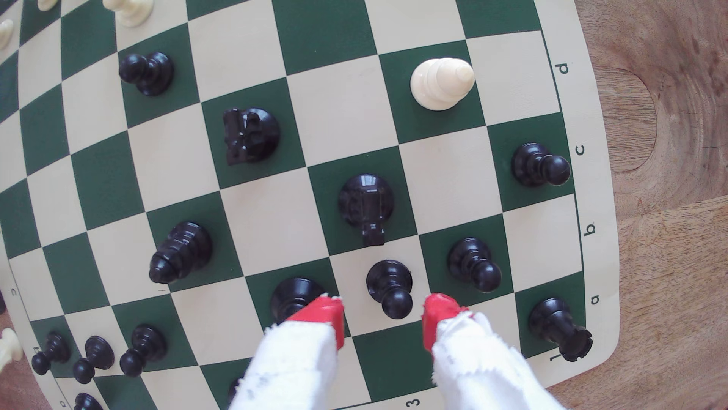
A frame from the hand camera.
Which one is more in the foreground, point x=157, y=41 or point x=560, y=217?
point x=157, y=41
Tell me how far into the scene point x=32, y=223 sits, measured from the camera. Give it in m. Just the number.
0.172
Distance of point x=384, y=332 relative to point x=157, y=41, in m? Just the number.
0.161
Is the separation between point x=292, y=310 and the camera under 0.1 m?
No
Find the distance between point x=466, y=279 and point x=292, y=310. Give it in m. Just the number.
0.070
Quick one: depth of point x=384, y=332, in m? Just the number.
0.196
